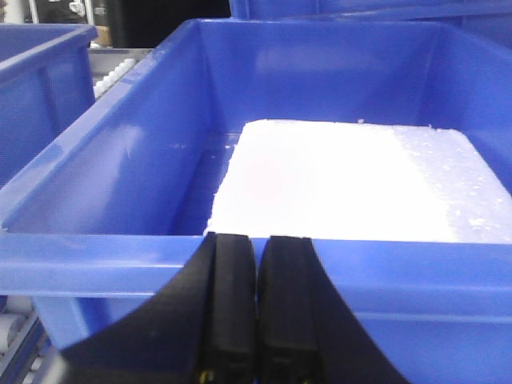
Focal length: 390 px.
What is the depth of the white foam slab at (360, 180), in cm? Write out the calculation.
True size ≈ 24.3 cm
Edge pixels: (224, 177), (500, 184)
Size in pixels = √((500 − 224)² + (184 − 177)²) = 276 px
Depth = focal length × true size ÷ size in pixels = 390 × 24.3 ÷ 276 = 34.3 cm
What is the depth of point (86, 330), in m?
0.169
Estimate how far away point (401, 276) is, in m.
0.129
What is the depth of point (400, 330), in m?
0.148
